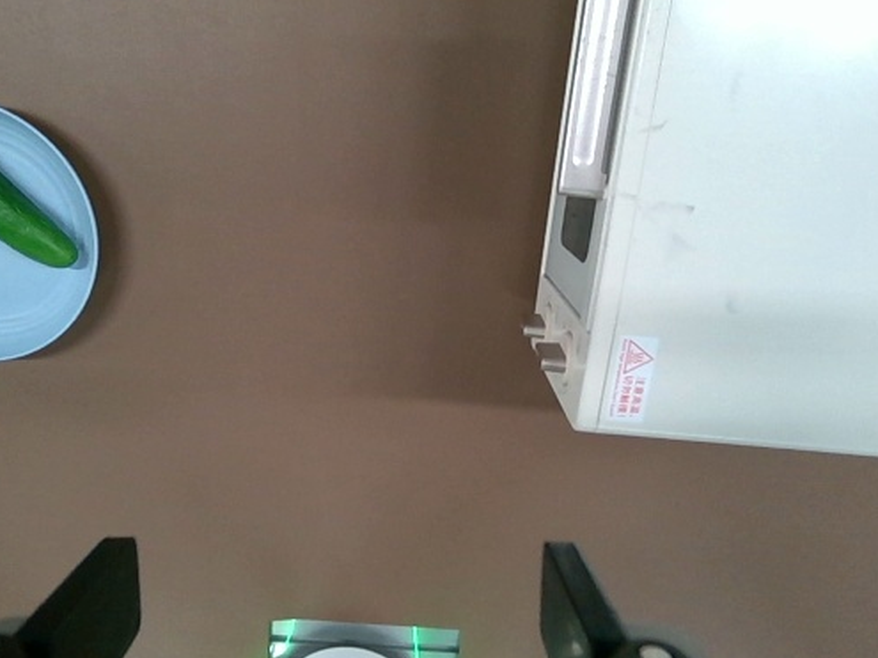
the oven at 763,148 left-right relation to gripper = right
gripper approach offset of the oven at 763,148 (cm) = 23.3
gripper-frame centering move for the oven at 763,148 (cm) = right by 20.9, then up by 11.2
